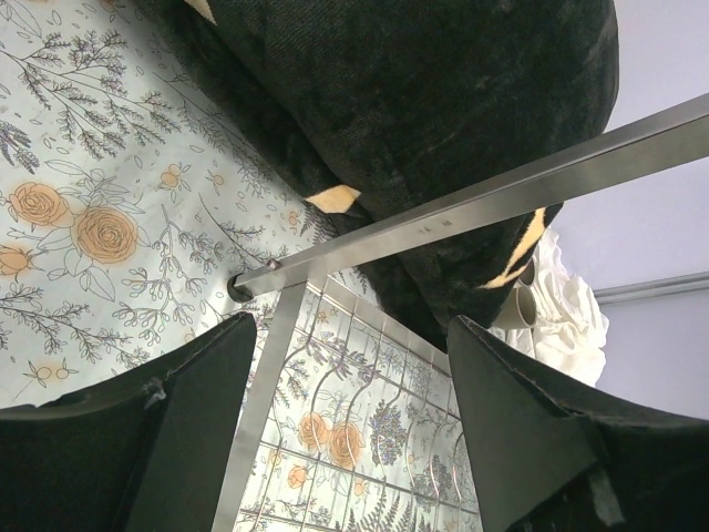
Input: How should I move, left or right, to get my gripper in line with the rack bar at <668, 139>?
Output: right
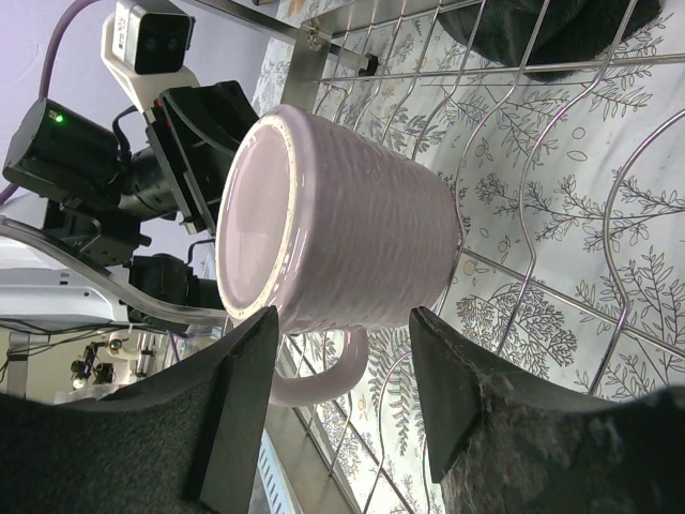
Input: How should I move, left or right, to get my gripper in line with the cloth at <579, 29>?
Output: right
